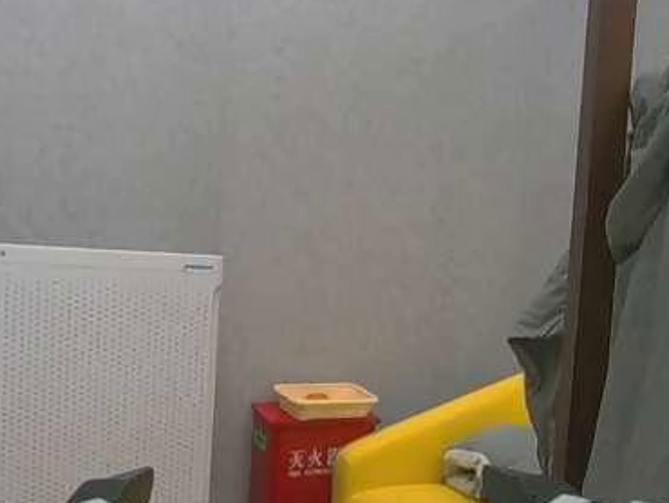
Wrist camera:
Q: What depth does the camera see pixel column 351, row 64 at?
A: The depth is 7.6 feet.
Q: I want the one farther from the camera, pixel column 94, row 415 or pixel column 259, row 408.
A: That's pixel column 259, row 408.
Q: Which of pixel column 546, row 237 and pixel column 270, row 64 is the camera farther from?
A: My answer is pixel column 546, row 237.
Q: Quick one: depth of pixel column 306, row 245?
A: 7.5 feet, roughly.
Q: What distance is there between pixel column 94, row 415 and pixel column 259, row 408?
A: Estimated: 2.0 feet.
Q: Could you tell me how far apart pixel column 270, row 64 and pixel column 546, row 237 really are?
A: 3.9 feet
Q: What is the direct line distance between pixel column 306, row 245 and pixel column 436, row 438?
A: roughly 2.4 feet
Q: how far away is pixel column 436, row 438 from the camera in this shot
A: Depth: 6.7 feet.
